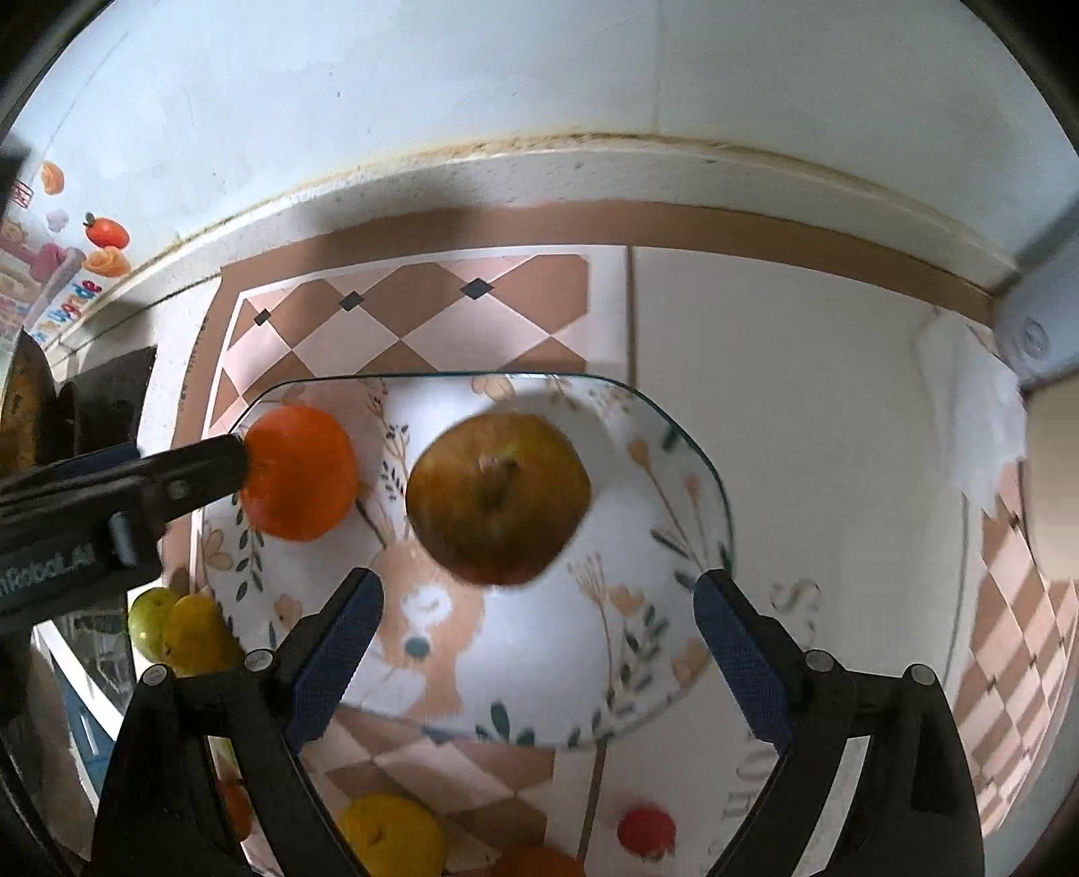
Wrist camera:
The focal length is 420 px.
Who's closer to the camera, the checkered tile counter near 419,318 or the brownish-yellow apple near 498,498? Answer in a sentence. Between the checkered tile counter near 419,318 and the brownish-yellow apple near 498,498, the one more in the foreground is the brownish-yellow apple.
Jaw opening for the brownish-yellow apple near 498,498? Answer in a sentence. Edge to edge, the brownish-yellow apple near 498,498 spans 54 millimeters.
